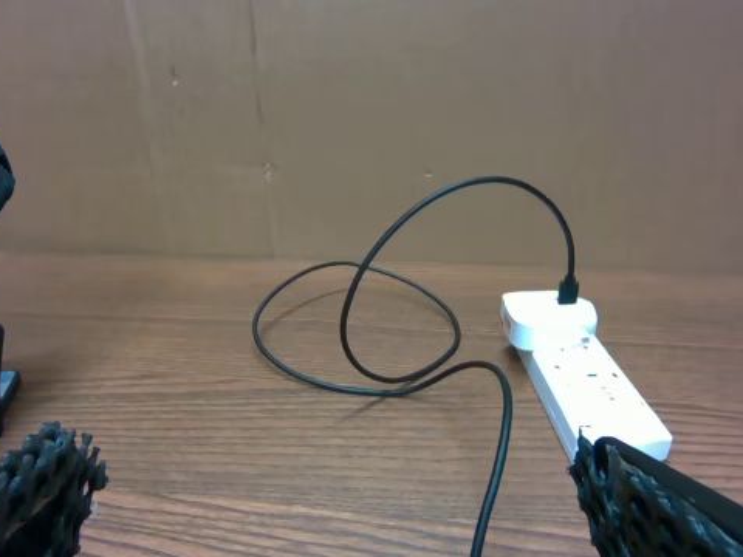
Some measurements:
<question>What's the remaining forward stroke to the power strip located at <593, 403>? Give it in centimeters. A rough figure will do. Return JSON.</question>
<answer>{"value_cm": 21}</answer>
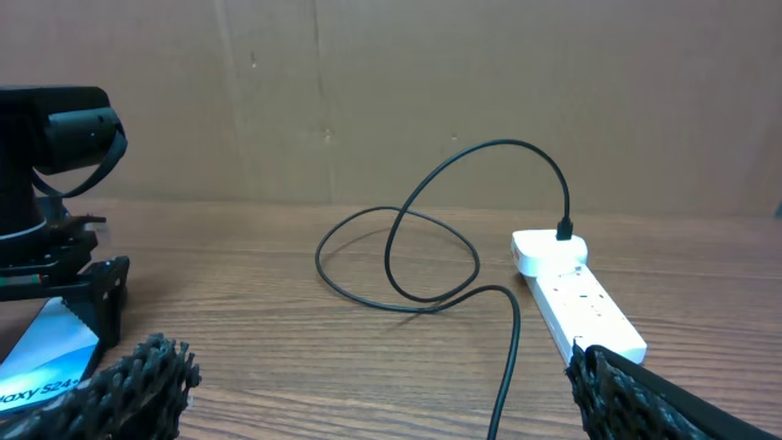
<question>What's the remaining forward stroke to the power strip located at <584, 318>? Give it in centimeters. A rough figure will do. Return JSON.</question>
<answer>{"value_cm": 21}</answer>
